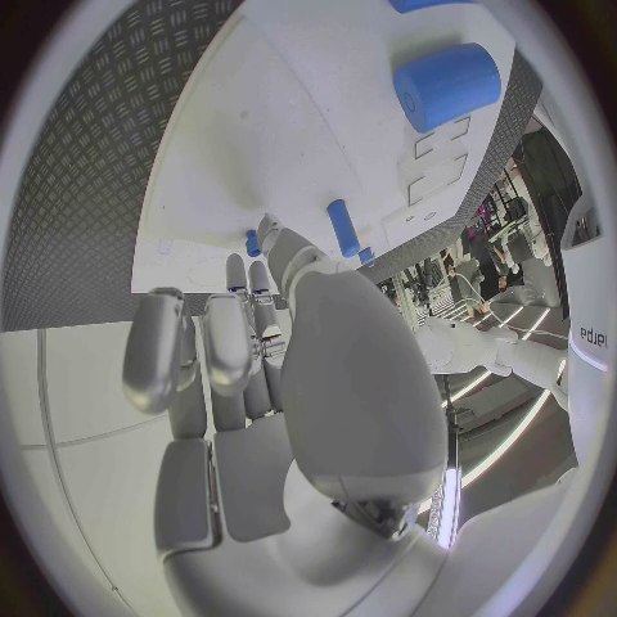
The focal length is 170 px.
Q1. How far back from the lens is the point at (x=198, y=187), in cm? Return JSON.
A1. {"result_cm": 9.0}

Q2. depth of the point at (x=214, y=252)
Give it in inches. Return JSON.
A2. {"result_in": 6.3}

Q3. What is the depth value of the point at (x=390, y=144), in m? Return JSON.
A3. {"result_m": 0.101}

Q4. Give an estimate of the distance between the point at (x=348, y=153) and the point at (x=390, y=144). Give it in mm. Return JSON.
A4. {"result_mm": 36}

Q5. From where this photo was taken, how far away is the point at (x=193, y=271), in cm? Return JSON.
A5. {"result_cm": 17.5}

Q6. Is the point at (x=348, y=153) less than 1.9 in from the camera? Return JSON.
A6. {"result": false}

